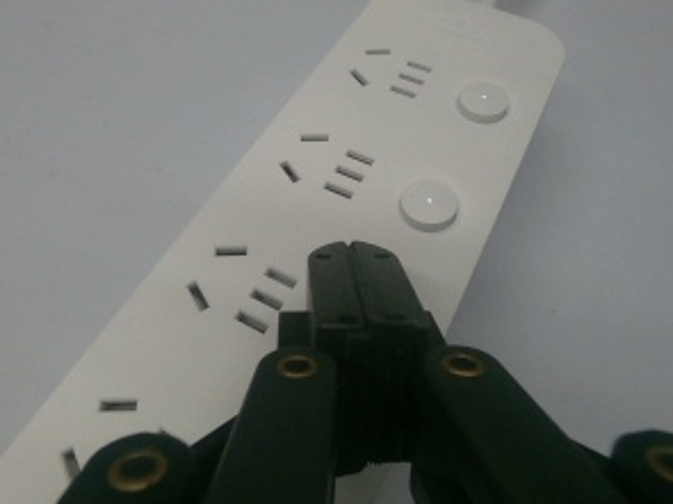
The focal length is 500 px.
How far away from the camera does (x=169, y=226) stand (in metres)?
0.158

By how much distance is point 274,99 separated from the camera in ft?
0.628

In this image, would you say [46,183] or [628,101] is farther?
[628,101]

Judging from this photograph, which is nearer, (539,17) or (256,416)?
(256,416)

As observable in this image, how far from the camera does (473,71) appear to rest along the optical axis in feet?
0.514

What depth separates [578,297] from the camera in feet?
0.497

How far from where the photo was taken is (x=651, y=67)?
0.691 feet

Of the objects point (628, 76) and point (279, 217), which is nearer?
point (279, 217)

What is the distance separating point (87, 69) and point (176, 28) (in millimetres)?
43

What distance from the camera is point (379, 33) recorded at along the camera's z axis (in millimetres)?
166

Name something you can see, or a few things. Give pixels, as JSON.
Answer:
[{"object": "power strip", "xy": [313, 245]}]

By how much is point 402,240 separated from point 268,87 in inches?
4.12

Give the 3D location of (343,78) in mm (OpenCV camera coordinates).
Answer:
(2, -53, 154)

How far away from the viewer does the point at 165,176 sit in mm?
169

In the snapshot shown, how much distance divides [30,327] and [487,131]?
142 millimetres

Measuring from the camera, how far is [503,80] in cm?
15.5

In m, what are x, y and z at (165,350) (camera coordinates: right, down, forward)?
(-0.037, 0.021, 0.105)

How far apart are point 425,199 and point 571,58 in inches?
5.14
